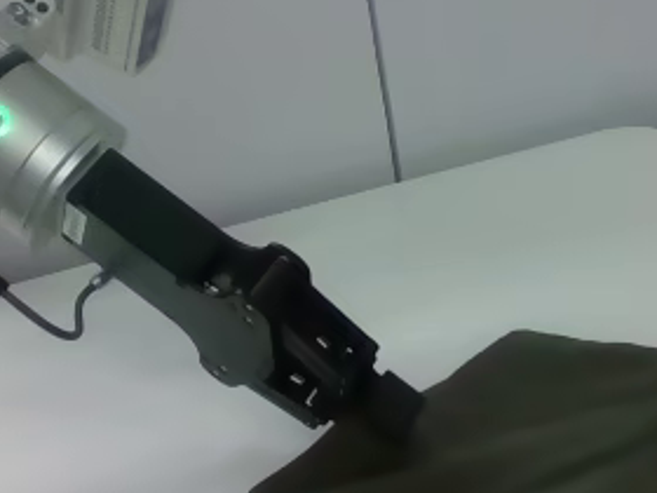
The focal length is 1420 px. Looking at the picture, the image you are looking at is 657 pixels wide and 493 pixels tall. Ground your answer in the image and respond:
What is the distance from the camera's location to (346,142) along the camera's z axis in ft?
2.863

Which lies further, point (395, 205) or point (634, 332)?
point (395, 205)

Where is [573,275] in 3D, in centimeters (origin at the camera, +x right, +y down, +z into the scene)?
(11.9, 1.4, 68.9)

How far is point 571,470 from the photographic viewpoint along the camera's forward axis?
20.24 inches

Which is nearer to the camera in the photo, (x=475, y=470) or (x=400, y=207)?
(x=475, y=470)

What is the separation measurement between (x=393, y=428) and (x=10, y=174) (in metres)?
0.172

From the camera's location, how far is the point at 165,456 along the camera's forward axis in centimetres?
58.9

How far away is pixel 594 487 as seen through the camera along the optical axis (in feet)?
1.646

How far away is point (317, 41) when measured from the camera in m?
0.845

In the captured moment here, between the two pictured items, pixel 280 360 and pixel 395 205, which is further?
pixel 395 205

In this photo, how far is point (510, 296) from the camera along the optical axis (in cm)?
67.8

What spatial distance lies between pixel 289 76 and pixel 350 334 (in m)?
0.336

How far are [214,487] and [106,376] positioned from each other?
0.133m

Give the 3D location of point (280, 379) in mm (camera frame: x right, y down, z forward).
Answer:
(-18, 50, 541)

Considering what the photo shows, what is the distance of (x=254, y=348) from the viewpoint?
529 mm

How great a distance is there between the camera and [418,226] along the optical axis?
2.590 feet

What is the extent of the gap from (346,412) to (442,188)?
0.319m

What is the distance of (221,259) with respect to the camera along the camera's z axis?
0.530m

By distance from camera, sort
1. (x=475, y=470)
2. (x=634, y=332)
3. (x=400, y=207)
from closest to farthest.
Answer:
(x=475, y=470) → (x=634, y=332) → (x=400, y=207)

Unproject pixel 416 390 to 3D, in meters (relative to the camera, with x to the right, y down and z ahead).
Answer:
(0.035, 0.057, 0.561)

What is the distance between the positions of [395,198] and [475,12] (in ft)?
0.419

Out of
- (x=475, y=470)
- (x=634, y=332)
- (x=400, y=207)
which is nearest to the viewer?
(x=475, y=470)

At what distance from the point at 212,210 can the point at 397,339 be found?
0.798ft
